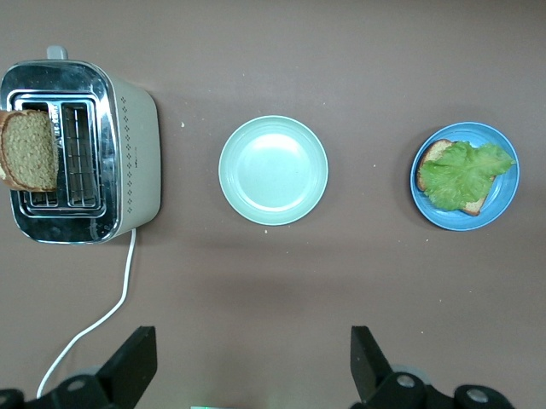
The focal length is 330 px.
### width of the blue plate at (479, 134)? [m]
roughly 0.199 meters

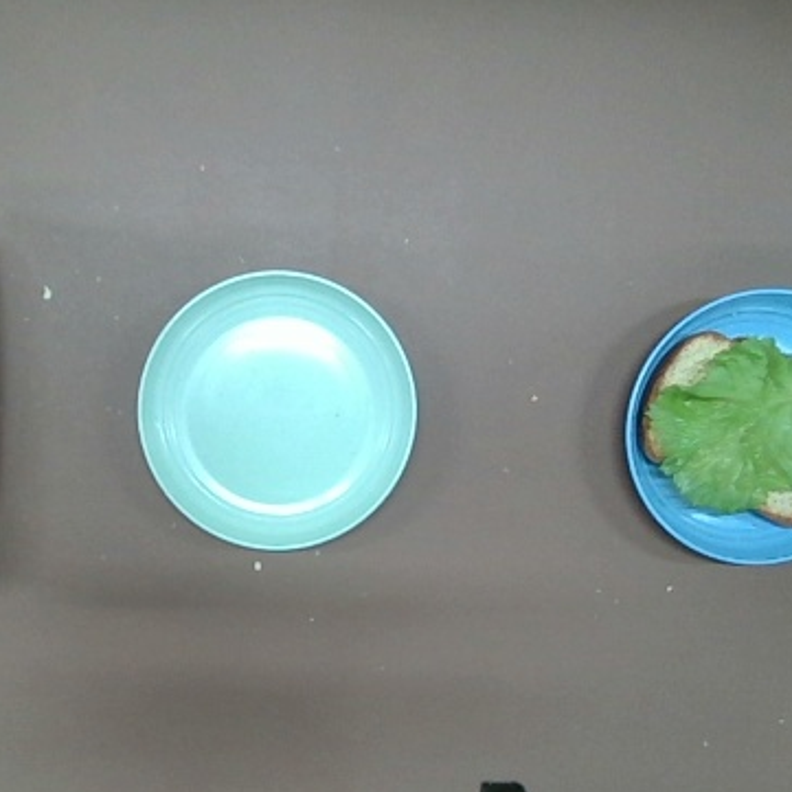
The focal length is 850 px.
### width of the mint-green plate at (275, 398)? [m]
roughly 0.198 meters

